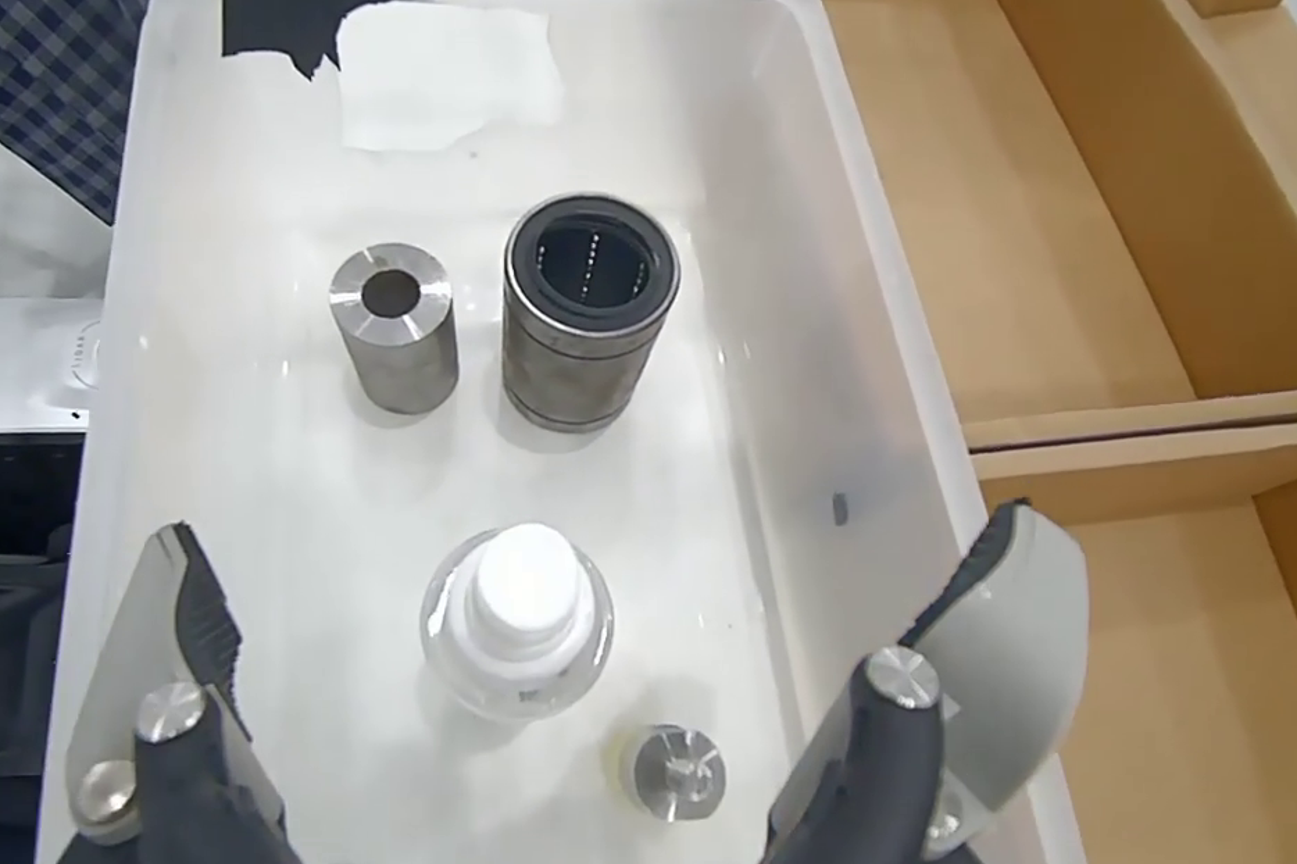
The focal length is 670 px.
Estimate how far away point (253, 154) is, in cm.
23.5
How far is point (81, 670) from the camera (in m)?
0.12
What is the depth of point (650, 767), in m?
0.21
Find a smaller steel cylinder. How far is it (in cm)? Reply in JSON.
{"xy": [395, 292], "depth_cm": 21.3}
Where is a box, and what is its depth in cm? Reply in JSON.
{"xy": [1203, 327], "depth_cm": 27.4}
